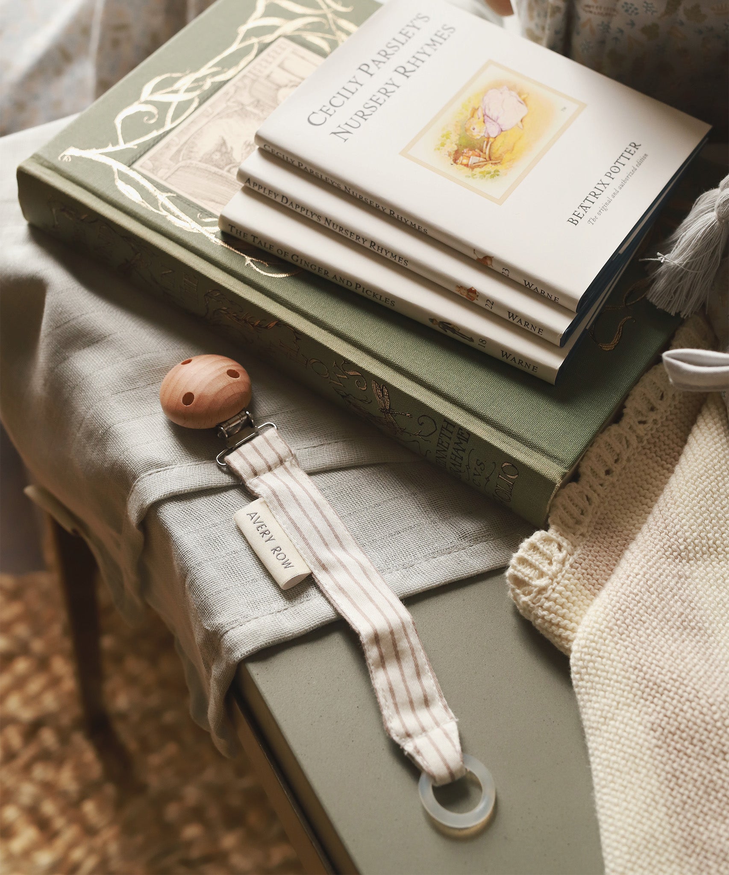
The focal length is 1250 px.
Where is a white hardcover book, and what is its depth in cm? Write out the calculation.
Pixel: (389, 285)
Endpoints: (225, 208), (564, 359)
Size in pixels = √((564 − 225)² + (359 − 208)²) = 371 px
Real size ≈ 14.2 cm
Depth = focal length × real size ÷ size in pixels = 1250 × 14.2 ÷ 371 = 47.8 cm
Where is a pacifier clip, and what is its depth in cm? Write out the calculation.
Pixel: (334, 572)
Endpoints: (187, 359), (488, 817)
Size in pixels = √((488 − 187)² + (817 − 359)²) = 548 px
Real size ≈ 20.0 cm
Depth = focal length × real size ÷ size in pixels = 1250 × 20.0 ÷ 548 = 45.6 cm
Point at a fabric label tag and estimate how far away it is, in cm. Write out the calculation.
Pixel: (271, 544)
Endpoints: (246, 506), (298, 582)
Size in pixels = √((298 − 246)² + (582 − 506)²) = 92 px
Real size ≈ 3.4 cm
Depth = focal length × real size ÷ size in pixels = 1250 × 3.4 ÷ 92 = 46.2 cm
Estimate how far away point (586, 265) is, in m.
0.463
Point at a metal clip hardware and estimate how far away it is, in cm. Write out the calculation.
Pixel: (233, 430)
Endpoints: (215, 457), (253, 420)
Size in pixels = √((253 − 215)² + (457 − 420)²) = 53 px
Real size ≈ 2.0 cm
Depth = focal length × real size ÷ size in pixels = 1250 × 2.0 ÷ 53 = 47.2 cm
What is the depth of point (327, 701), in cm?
43.6
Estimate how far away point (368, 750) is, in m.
0.428
